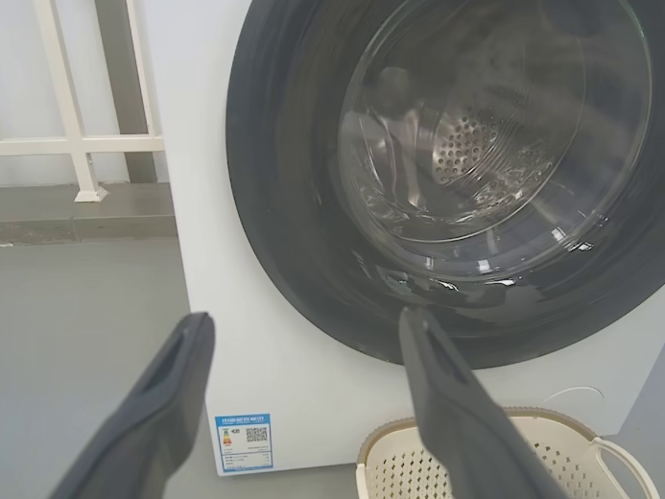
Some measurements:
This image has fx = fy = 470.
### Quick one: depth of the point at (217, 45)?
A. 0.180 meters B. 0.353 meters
B. 0.353 meters

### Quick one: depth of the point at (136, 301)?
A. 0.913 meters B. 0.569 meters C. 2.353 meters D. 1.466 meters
A. 0.913 meters

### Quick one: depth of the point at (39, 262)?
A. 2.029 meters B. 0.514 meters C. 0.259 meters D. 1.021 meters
D. 1.021 meters

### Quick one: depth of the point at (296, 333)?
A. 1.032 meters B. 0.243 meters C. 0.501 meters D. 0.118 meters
C. 0.501 meters

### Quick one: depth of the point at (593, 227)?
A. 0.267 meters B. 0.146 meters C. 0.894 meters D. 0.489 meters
D. 0.489 meters

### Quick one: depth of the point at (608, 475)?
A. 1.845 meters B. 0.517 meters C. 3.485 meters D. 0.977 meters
B. 0.517 meters

